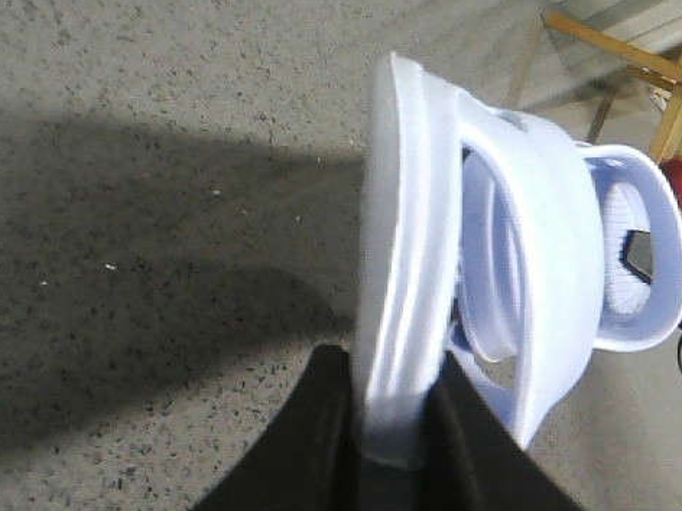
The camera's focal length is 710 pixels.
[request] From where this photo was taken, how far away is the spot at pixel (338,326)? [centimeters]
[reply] The depth is 36.3 cm.
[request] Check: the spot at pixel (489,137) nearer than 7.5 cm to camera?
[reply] nope
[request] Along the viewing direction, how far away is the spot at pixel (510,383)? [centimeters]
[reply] Roughly 26.3 cm from the viewpoint.
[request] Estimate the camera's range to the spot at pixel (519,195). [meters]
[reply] Estimated at 0.130 m.
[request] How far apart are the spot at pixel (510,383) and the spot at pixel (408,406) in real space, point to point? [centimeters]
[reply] I get 17.7 cm.
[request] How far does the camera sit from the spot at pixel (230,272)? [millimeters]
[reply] Approximately 312 mm.
